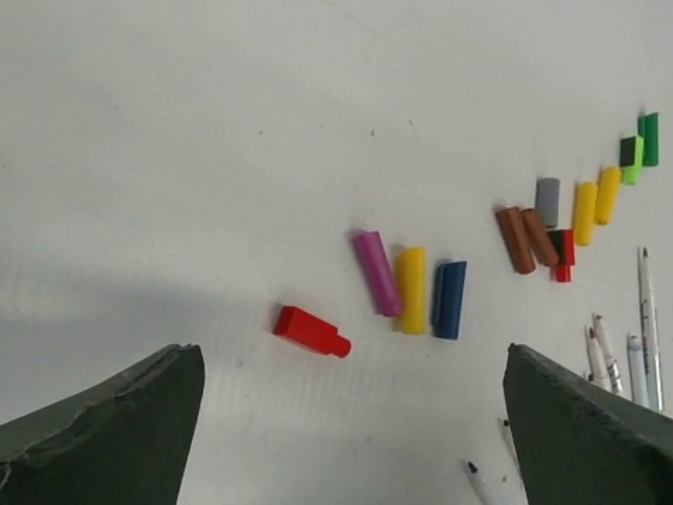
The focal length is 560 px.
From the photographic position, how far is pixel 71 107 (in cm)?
18.9

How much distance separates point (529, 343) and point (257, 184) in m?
0.201

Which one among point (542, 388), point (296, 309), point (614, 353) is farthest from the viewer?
point (614, 353)

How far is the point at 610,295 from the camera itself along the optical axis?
15.49 inches

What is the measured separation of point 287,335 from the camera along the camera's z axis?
0.222 metres

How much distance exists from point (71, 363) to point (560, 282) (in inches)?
11.53

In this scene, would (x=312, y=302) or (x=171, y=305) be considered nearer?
(x=171, y=305)

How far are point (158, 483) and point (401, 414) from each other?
17.0cm

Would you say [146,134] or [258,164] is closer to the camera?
[146,134]

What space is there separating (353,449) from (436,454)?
0.056 meters

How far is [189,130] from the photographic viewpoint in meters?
0.213

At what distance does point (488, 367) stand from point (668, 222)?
0.260 meters

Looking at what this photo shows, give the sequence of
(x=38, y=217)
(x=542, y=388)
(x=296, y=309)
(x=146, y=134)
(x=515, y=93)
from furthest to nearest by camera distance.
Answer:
(x=515, y=93)
(x=296, y=309)
(x=146, y=134)
(x=38, y=217)
(x=542, y=388)

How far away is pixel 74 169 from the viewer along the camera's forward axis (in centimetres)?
18.8

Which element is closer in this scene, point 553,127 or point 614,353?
point 553,127

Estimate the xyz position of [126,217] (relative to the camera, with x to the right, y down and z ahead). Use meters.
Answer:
(-0.074, -0.012, 0.197)

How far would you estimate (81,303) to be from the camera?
0.609 feet

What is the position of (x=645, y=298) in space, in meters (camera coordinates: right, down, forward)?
(0.240, 0.036, 0.420)

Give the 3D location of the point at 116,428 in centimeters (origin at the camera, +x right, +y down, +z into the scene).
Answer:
(-3.9, 3.1, 9.6)

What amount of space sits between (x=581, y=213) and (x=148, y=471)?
1.088 feet

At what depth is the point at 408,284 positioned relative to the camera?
0.262 metres

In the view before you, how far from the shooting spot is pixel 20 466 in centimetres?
7.0

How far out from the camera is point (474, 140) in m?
0.312
